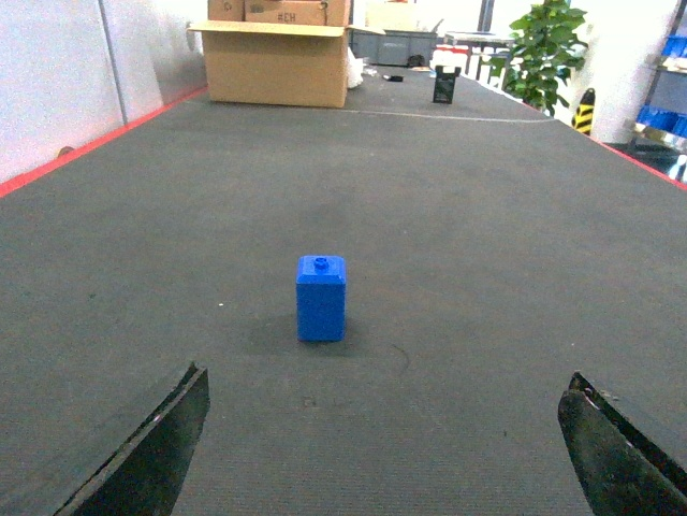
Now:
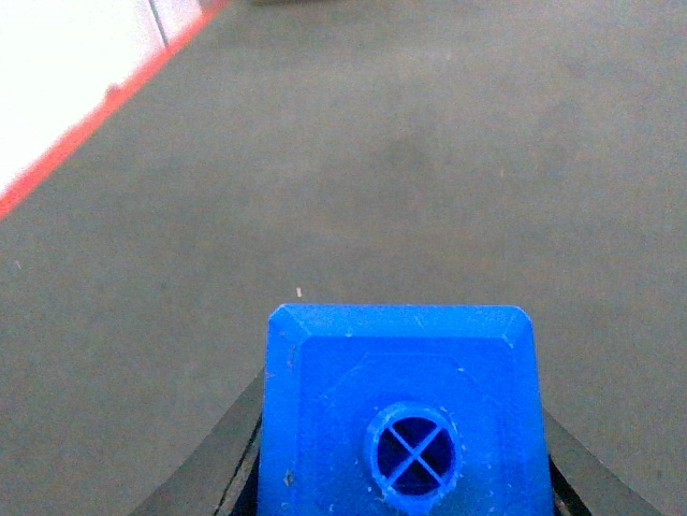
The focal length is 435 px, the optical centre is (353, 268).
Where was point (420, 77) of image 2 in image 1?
[347, 166]
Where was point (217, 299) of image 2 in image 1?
[143, 306]
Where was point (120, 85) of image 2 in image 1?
[75, 148]
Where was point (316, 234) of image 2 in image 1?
[242, 265]
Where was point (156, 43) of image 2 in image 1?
[116, 122]
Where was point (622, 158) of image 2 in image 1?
[498, 229]
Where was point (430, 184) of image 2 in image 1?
[346, 236]
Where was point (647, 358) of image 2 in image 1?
[504, 356]
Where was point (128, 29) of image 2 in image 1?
[92, 103]
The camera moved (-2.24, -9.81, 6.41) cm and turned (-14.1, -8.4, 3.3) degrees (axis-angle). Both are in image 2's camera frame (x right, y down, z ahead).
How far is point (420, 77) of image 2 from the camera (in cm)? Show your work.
In image 1: (347, 166)
Lens distortion: small
With the camera's turn undone = (347, 166) rotated by (14.1, 8.4, -3.3) degrees = (404, 41)
Disparity in y = 41 - 77 = -36 px
Pixels from centre = 41 - 268 = -227 px
Depth = (focal length × move down - pixels from centre × move ahead) / disparity = (435 × (-9.81) - (-227) × 6.41) / (-36) = (-4267.35 - (-1455.07)) / (-36) = -2812.28 / (-36) = 78.1 cm
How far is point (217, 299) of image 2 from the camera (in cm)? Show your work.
In image 1: (143, 306)
Lens distortion: small
With the camera's turn undone = (143, 306) rotated by (14.1, 8.4, -3.3) degrees = (216, 209)
Disparity in y = 209 - 299 = -90 px
Pixels from centre = 209 - 268 = -59 px
Depth = (focal length × move down - pixels from centre × move ahead) / disparity = (435 × (-9.81) - (-59) × 6.41) / (-90) = (-4267.35 - (-378.19)) / (-90) = -3889.16 / (-90) = 43.2 cm
